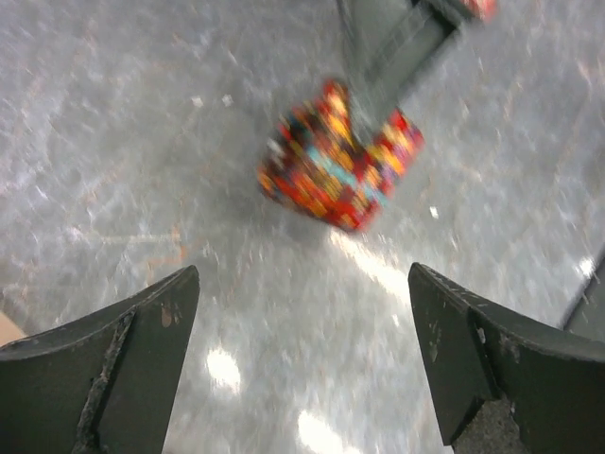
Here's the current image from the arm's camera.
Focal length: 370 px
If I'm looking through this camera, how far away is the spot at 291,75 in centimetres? 32.8
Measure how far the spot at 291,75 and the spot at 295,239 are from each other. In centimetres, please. 14.6
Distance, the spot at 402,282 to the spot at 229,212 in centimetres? 15.6
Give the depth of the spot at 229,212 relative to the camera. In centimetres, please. 30.5
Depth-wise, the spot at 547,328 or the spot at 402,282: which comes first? spot at 547,328
